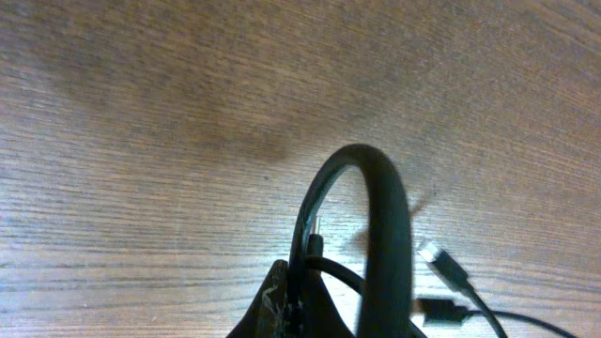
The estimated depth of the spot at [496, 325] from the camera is 22.4 centimeters.
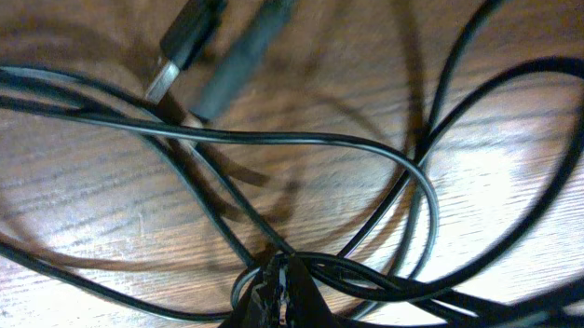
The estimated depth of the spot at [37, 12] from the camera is 8.7 centimeters.
